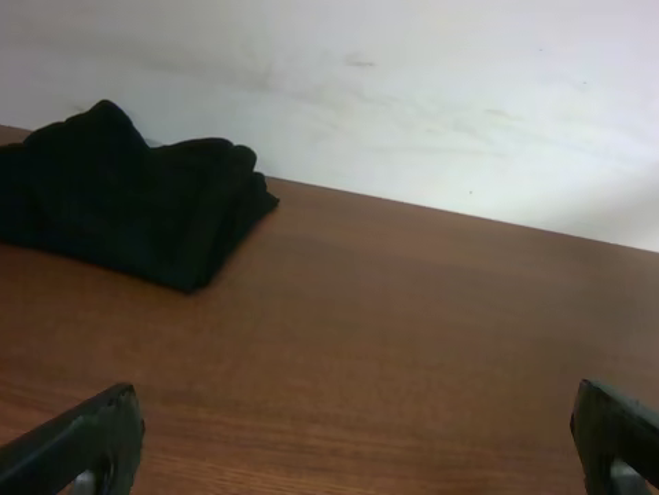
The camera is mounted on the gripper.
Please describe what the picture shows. A folded piece of fabric rests on a wooden surface beside a wall, with the two fingers of a gripper visible at the lower corners.
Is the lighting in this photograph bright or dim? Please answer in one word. Dim
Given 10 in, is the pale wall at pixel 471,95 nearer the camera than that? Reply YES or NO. NO
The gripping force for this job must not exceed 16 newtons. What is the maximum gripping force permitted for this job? The maximum permitted gripping force is 16 newtons.
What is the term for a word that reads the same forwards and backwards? Such a word is called a palindrome.
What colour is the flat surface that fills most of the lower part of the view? Dark brown
